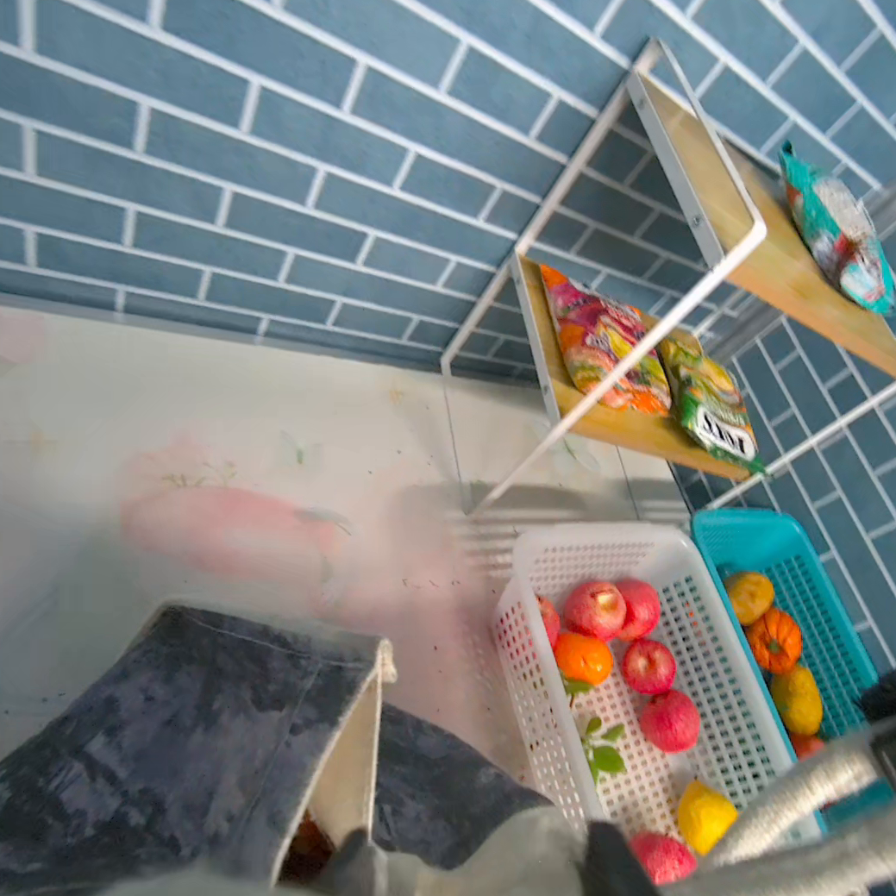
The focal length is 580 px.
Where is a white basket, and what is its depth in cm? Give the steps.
Position in the image: (737, 759)
Edges: (565, 525), (676, 806)
Size in the image = sqrt((676 - 565)^2 + (806 - 525)^2) = 302 px
Physical size ≈ 28.9 cm
Depth = focal length * physical size / size in the image = 580 * 28.9 / 302 = 55.5 cm
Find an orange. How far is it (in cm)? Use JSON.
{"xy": [582, 654], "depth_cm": 54.9}
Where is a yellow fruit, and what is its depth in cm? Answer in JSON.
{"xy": [795, 694], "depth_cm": 72.6}
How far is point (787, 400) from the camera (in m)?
0.809
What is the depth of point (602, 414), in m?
0.550
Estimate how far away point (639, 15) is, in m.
0.450
